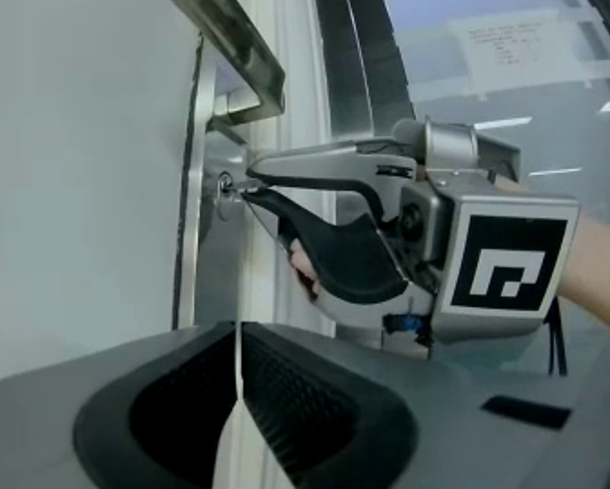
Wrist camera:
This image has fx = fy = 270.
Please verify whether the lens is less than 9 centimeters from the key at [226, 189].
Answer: Nope.
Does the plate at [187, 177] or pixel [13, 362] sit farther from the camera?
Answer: The plate at [187, 177].
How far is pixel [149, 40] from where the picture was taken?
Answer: 12.6 centimeters.
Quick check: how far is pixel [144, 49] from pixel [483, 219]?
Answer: 20.3 centimeters.
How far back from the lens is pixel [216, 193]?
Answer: 18.8 centimeters.
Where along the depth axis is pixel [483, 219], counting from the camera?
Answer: 10.1 centimeters.
